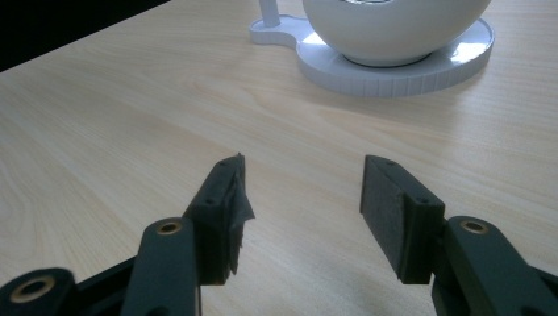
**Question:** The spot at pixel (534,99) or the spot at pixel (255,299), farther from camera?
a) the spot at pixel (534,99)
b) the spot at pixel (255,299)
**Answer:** a

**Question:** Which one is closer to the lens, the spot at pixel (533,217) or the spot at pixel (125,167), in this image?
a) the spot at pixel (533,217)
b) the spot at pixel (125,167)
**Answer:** a

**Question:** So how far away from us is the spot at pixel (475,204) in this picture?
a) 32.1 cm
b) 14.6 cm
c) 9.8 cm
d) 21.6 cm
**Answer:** b

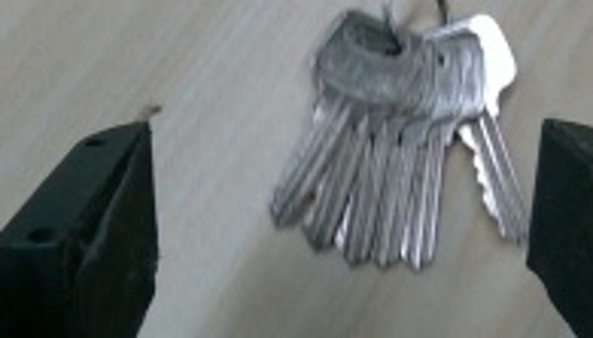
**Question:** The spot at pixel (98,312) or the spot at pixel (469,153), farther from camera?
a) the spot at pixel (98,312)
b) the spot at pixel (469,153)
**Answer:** b

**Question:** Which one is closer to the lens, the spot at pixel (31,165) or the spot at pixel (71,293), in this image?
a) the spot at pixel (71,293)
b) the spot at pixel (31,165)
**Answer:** a

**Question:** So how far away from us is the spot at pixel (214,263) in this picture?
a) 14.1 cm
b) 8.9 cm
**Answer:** a

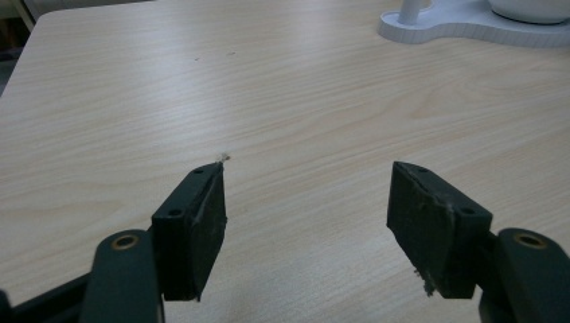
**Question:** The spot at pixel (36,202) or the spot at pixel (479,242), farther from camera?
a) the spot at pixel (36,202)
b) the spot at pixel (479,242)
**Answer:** a

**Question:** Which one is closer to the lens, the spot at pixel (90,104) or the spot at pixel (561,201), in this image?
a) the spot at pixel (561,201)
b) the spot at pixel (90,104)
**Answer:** a

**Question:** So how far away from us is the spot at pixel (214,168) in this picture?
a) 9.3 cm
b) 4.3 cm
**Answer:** a

